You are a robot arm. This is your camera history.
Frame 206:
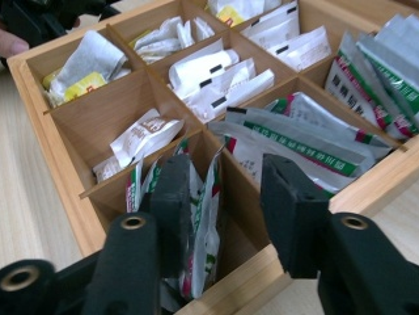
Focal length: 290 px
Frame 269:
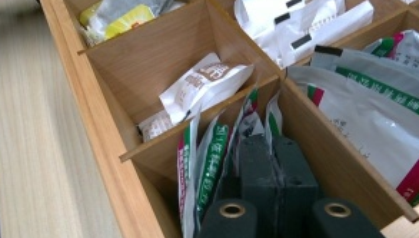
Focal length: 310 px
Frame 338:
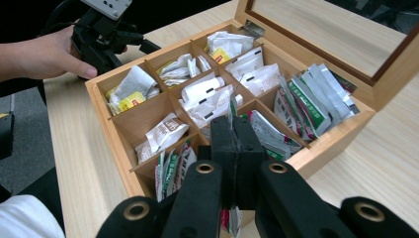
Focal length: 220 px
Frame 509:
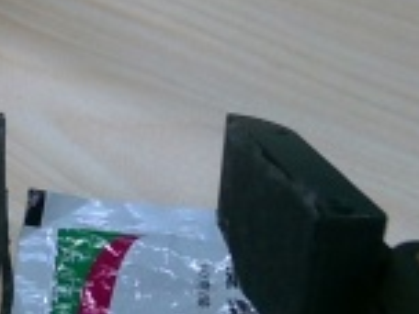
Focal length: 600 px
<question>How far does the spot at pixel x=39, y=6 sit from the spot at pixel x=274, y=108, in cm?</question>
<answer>9.6 cm</answer>
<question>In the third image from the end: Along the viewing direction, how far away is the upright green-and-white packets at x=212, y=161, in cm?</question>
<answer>9.9 cm</answer>
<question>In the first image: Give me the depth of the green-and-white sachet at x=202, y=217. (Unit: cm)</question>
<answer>12.0 cm</answer>
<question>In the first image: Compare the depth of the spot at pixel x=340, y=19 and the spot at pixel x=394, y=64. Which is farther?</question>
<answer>the spot at pixel x=340, y=19</answer>
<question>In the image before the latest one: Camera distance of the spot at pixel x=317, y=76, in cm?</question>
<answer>21.9 cm</answer>
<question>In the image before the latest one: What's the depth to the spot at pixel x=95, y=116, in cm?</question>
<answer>33.1 cm</answer>
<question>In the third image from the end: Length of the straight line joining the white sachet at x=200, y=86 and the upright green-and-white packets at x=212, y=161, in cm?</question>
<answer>6.2 cm</answer>
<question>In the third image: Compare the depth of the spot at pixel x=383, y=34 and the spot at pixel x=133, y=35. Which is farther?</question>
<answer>the spot at pixel x=133, y=35</answer>
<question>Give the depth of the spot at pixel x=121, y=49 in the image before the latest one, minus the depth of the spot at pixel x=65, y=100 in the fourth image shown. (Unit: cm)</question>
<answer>17.6 cm</answer>
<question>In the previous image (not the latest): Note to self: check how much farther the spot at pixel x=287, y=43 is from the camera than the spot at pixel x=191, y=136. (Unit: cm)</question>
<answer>6.2 cm</answer>
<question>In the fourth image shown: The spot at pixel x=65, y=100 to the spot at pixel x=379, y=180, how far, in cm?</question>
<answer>10.0 cm</answer>
